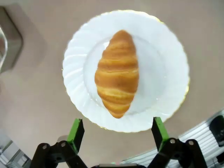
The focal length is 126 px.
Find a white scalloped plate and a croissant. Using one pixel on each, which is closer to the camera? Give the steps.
White scalloped plate: at (168, 70), depth ≈ 19.1 cm
Croissant: at (117, 73), depth ≈ 16.9 cm
Comparison: 16.9 < 19.1
Closer to the camera: croissant
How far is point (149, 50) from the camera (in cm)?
18.7
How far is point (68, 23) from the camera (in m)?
0.196
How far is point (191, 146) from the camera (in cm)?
7.6
